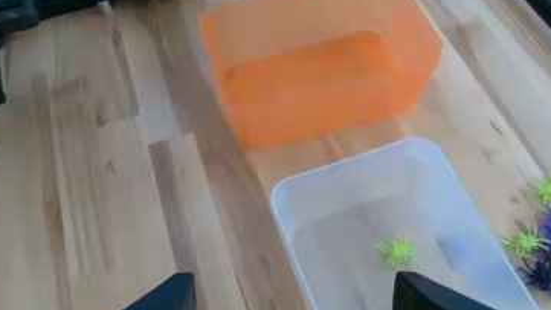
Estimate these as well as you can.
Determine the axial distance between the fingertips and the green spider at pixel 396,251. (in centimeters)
25.4 centimeters.
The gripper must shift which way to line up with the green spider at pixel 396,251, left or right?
Right.
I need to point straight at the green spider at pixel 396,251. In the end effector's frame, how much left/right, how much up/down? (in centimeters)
Right by 9.9 centimeters / down by 11.1 centimeters.
